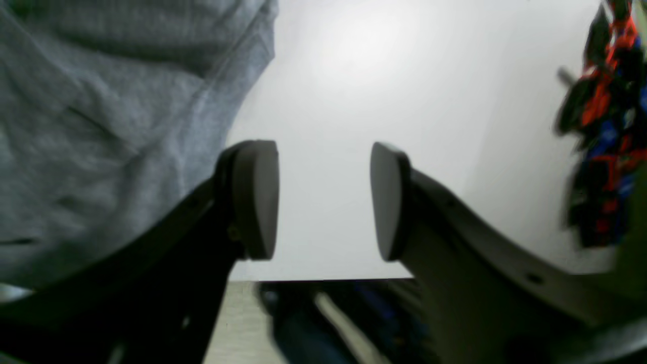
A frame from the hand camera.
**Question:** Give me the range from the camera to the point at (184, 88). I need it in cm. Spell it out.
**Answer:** Seventeen centimetres.

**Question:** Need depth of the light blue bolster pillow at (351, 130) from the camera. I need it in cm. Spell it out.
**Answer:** No light blue bolster pillow visible.

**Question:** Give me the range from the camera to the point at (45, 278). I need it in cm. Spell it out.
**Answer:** Sixteen centimetres.

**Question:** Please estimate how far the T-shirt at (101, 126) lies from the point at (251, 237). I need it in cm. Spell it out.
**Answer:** Thirteen centimetres.

